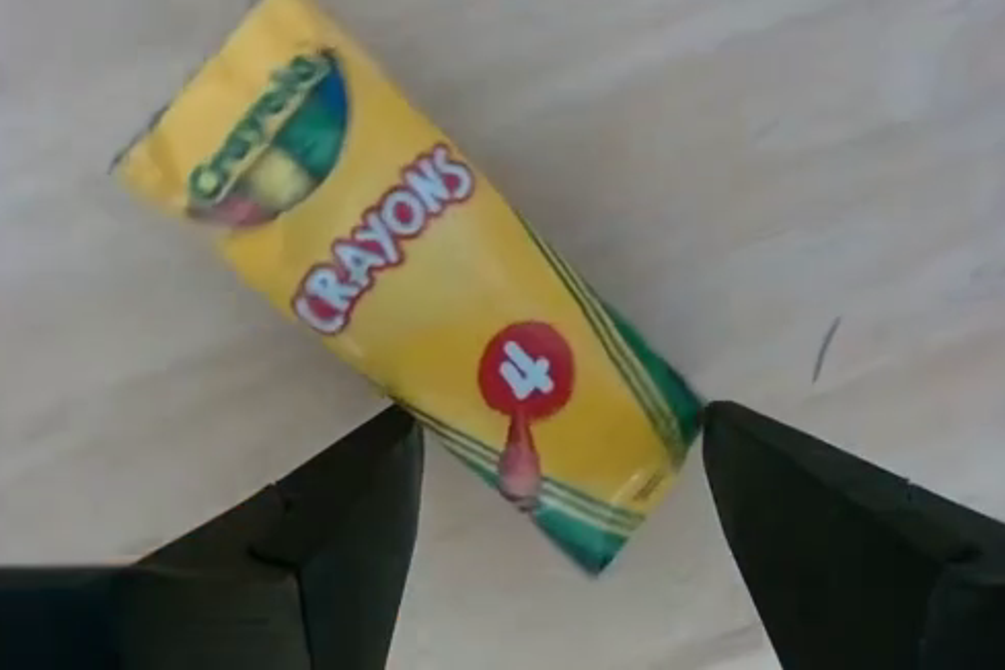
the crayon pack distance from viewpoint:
9.3 centimetres
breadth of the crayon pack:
3.3 centimetres
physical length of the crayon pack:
9.2 centimetres
